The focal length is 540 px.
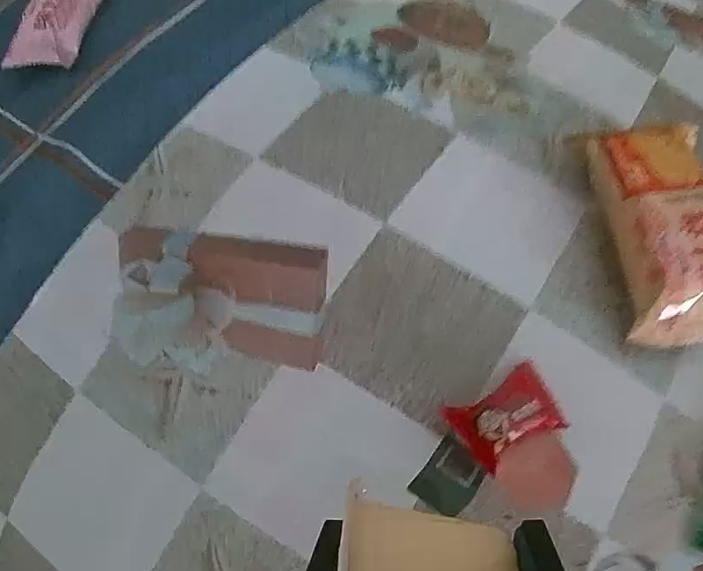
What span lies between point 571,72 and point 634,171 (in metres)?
0.10

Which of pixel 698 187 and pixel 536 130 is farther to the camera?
pixel 536 130

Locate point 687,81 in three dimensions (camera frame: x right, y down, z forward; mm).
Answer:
(190, -134, 260)

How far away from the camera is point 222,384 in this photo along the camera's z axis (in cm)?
18.8

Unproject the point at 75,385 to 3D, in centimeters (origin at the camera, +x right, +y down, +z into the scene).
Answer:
(-11.0, 3.3, 19.0)

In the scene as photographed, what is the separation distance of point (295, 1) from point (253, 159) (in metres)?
0.12

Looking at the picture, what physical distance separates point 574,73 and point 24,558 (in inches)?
13.35

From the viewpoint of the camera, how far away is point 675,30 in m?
0.28

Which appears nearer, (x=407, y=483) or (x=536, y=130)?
(x=407, y=483)

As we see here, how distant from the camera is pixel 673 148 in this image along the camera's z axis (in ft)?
0.63

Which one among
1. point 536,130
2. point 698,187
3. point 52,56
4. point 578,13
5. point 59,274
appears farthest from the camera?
point 578,13

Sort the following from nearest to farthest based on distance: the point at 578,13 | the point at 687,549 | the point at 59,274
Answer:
the point at 687,549 < the point at 59,274 < the point at 578,13

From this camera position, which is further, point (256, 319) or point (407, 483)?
point (256, 319)

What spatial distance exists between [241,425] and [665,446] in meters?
0.16

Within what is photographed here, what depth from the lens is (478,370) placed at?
188 mm

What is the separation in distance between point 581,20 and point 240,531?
1.054ft

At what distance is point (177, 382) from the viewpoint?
189mm

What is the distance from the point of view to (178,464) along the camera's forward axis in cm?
17.6

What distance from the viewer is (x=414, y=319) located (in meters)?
0.20

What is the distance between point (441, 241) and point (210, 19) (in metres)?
0.20

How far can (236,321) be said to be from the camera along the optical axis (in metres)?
0.20

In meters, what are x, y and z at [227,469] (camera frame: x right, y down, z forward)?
(-0.044, 0.062, 0.175)

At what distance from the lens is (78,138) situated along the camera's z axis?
24.5cm
